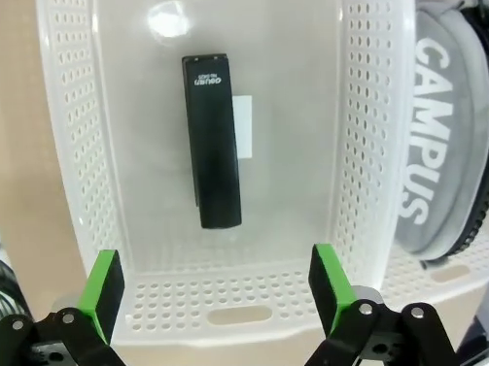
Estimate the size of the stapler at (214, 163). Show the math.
True size ≈ 11.5 cm
Endpoints: (204, 54), (220, 228)
Size in pixels = √((220 − 204)² + (228 − 54)²) = 175 px
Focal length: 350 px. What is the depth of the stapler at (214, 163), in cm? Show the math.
Distance from the camera = focal length × true size / size in pixels = 350 × 11.5 / 175 = 23.0 cm
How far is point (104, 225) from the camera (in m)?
0.252
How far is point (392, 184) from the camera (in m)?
0.217
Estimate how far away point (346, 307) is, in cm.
9.7
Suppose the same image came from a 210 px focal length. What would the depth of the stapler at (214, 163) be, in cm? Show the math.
Distance from the camera = focal length × true size / size in pixels = 210 × 11.5 / 175 = 13.8 cm
